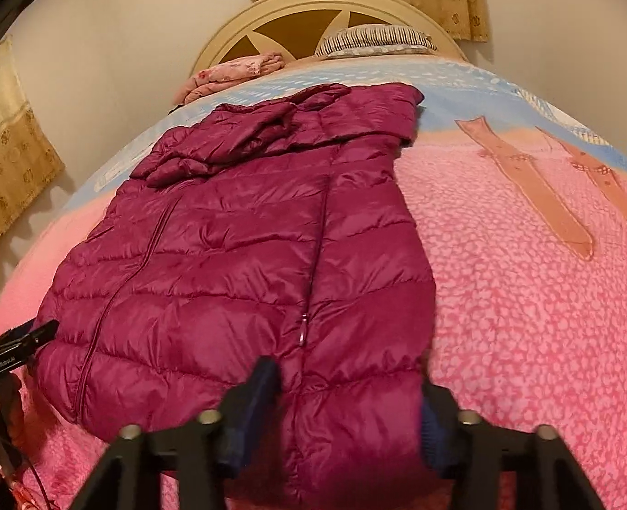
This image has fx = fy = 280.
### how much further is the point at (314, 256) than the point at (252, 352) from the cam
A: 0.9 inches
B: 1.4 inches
B

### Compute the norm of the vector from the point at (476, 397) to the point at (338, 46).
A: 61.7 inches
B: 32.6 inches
A

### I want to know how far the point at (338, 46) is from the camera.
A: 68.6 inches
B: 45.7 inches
B

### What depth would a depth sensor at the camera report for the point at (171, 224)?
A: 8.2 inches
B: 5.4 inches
A

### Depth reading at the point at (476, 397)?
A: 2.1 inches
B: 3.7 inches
B

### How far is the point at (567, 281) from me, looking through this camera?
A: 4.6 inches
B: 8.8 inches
A

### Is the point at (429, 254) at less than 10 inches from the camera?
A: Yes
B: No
A

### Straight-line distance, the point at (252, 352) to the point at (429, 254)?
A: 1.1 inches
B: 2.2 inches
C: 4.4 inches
C

